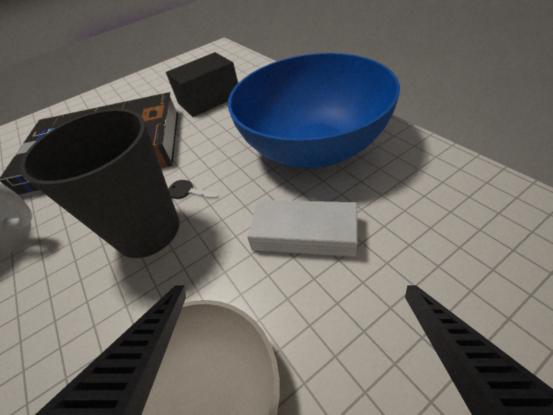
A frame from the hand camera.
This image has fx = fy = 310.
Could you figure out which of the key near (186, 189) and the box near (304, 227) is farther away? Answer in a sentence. Comparing the box near (304, 227) and the key near (186, 189), the more distant object is the key.
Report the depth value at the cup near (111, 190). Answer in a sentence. The estimated depth of the cup near (111, 190) from the camera is 21.1 cm.
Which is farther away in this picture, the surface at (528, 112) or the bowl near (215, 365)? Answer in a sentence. Out of the surface at (528, 112) and the bowl near (215, 365), the one further from the camera is the surface at (528, 112).
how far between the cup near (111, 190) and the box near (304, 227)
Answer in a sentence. The estimated distance from the box near (304, 227) to the cup near (111, 190) is 14.1 cm.
